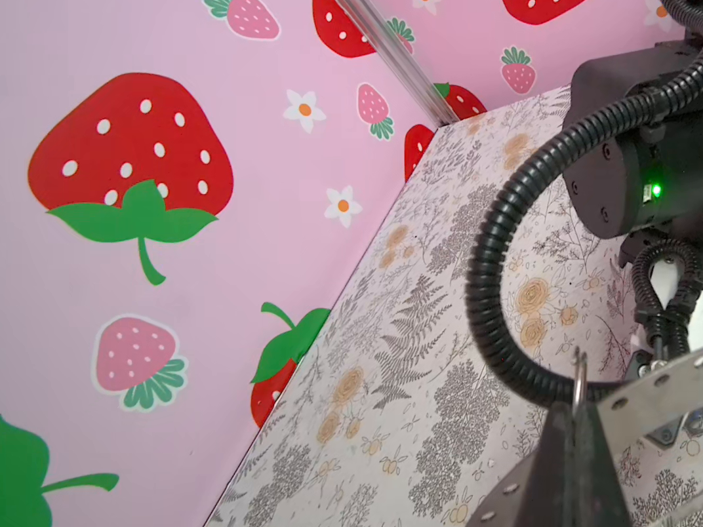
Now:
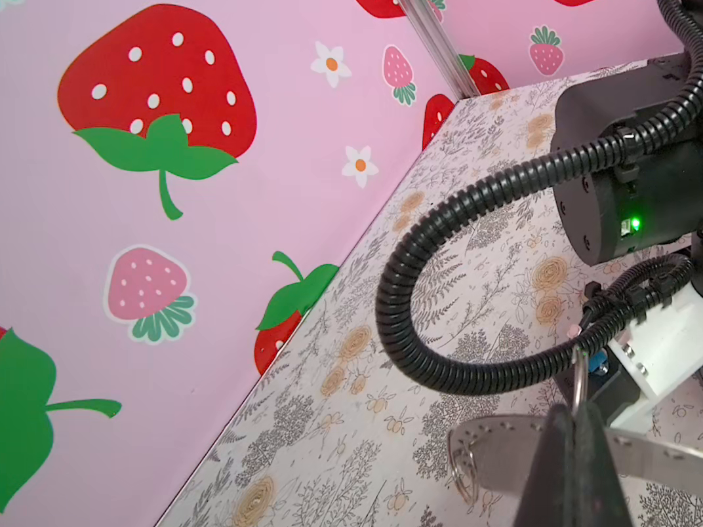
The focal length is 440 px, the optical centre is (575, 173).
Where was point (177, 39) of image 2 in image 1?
[145, 105]
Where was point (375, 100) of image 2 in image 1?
[352, 139]
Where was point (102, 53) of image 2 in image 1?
[70, 130]
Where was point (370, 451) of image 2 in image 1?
[367, 494]
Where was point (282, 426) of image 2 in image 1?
[281, 478]
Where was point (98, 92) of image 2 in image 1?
[69, 168]
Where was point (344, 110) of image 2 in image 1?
[321, 153]
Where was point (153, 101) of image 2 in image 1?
[126, 171]
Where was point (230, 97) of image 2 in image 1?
[204, 156]
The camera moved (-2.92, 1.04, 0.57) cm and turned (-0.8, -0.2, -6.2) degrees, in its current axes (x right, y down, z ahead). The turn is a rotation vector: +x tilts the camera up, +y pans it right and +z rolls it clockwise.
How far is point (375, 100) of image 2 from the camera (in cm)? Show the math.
In image 1: (352, 139)
Lens distortion: small
Corrected for the turn = (352, 139) rotated by (0.8, 0.2, 6.2) degrees = (359, 109)
Disparity in x = 359 - 375 = -16 px
Pixels from centre = 359 - 575 = -216 px
Depth = (focal length × move right - pixels from centre × move ahead) / disparity = (440 × (-2.92) - (-216) × 0.57) / (-16) = (-1284.8 - (-123.12)) / (-16) = -1161.68 / (-16) = 72.6 cm
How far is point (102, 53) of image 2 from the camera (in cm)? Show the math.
In image 1: (70, 130)
Lens distortion: small
Corrected for the turn = (70, 130) rotated by (0.8, 0.2, 6.2) degrees = (80, 70)
Disparity in x = 80 - 102 = -22 px
Pixels from centre = 80 - 575 = -495 px
Depth = (focal length × move right - pixels from centre × move ahead) / disparity = (440 × (-2.92) - (-495) × 0.57) / (-22) = (-1284.8 - (-282.15)) / (-22) = -1002.65 / (-22) = 45.6 cm
